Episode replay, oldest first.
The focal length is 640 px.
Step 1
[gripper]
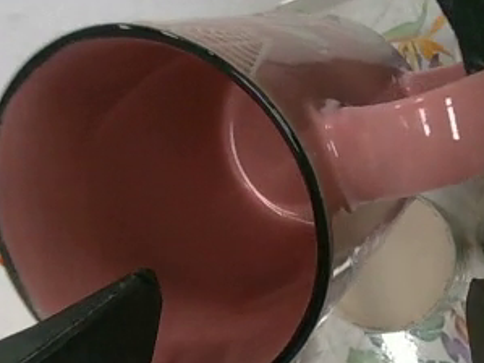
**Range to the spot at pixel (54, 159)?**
167 mm

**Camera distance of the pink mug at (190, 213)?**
196 mm

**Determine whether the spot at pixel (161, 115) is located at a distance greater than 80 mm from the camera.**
yes

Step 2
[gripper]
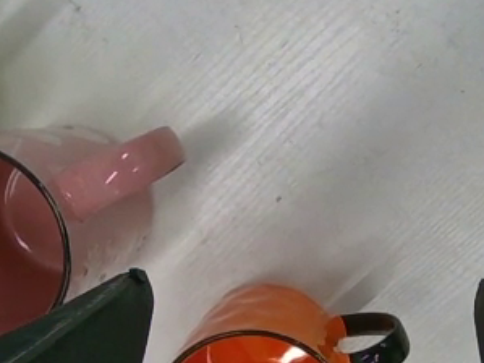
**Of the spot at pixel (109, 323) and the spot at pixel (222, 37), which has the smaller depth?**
the spot at pixel (109, 323)

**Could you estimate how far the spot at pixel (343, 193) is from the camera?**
343 mm

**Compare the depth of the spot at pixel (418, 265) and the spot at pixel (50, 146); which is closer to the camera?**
the spot at pixel (50, 146)

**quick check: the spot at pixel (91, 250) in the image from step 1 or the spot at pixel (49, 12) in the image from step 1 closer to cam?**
the spot at pixel (91, 250) in the image from step 1

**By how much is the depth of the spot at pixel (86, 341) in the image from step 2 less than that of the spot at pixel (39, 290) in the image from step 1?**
42 mm

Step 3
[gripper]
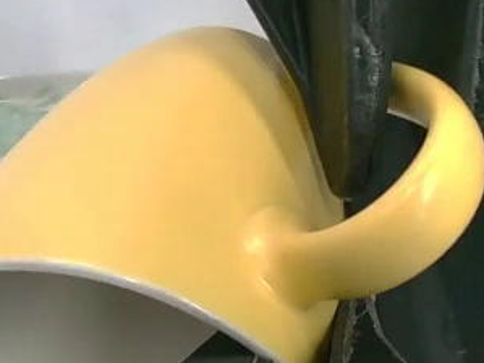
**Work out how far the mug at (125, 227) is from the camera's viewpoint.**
96 mm

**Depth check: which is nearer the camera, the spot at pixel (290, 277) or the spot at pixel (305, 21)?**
the spot at pixel (290, 277)

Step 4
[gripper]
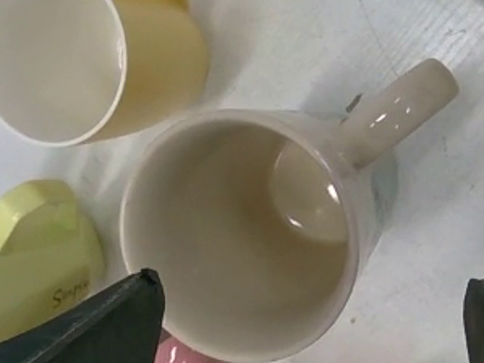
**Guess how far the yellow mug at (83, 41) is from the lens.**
354 mm

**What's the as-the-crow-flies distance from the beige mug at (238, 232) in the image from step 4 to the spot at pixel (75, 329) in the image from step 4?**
191 mm

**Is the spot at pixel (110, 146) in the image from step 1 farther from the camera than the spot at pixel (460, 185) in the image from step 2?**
no

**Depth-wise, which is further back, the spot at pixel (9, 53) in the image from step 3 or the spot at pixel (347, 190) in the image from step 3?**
the spot at pixel (9, 53) in the image from step 3

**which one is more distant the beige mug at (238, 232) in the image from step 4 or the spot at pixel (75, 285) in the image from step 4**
the spot at pixel (75, 285) in the image from step 4

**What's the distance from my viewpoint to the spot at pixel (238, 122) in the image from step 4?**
224 mm

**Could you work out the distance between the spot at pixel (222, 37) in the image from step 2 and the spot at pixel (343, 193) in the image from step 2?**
104 mm

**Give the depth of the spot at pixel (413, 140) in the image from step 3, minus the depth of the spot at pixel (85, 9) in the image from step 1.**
-451 mm

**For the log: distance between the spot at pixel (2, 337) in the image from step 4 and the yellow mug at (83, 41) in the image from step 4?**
156 mm

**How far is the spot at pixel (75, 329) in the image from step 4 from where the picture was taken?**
110 mm

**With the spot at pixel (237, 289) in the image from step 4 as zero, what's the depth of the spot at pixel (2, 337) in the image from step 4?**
56 mm

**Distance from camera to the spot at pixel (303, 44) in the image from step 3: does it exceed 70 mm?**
yes

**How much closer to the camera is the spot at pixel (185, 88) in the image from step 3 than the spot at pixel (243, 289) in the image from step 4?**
137 mm

